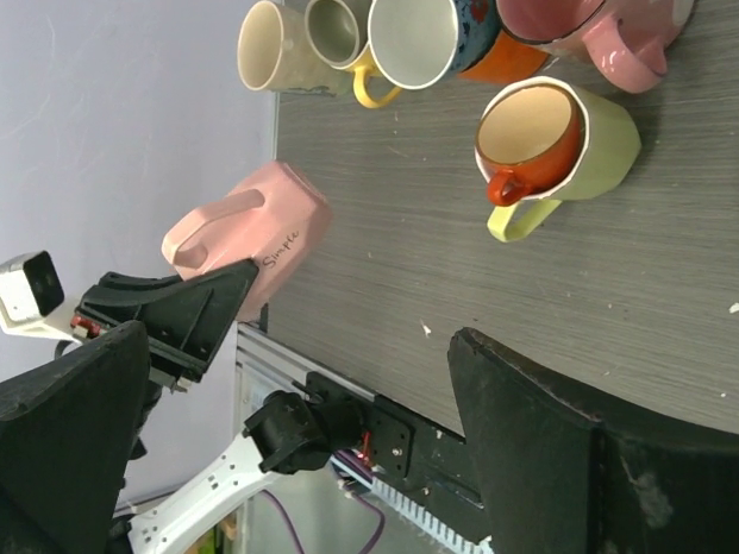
If the gripper slid straight sideways into the cup near (609, 138), which side of the cup near (609, 138), as the camera sees it, would not take the hit, right or left?
=> Right.
With x set to the pink mug near (267, 224)'s center column, would img[:, :x] contain the blue-patterned mug near (434, 21)'s center?
=> No.
In image coordinates where x increases rightward, what sign, negative or positive, does the horizontal displacement from the blue-patterned mug near (434, 21) to the pink mug near (267, 224) have?
=> Negative.
If the image is covered over from the top downward, is the pink mug near (267, 224) hidden before the cup near (609, 138)?
=> No.
After turning this image 90 degrees to the left, is the cup near (609, 138) in the bottom or top half?
=> Top.
